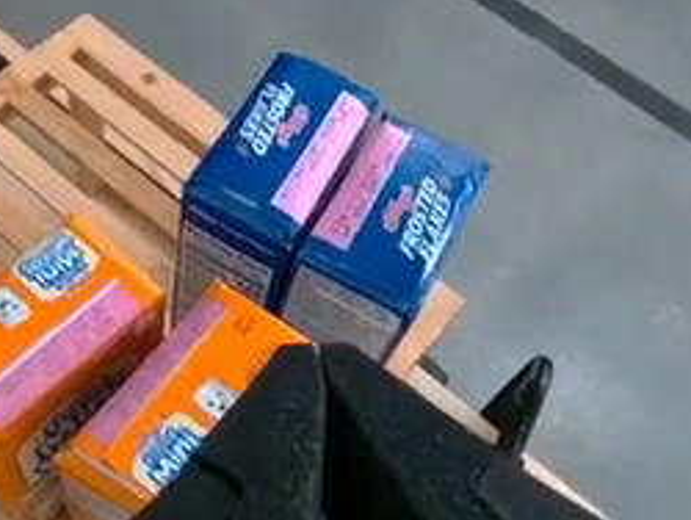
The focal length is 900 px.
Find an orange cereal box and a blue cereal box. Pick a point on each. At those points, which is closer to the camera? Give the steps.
Orange cereal box: at (122, 460), depth ≈ 24.3 cm
Blue cereal box: at (393, 219), depth ≈ 29.6 cm
Comparison: 24.3 < 29.6
Closer to the camera: orange cereal box
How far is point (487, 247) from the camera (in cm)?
164.3
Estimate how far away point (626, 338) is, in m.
1.577
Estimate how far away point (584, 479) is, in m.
1.437
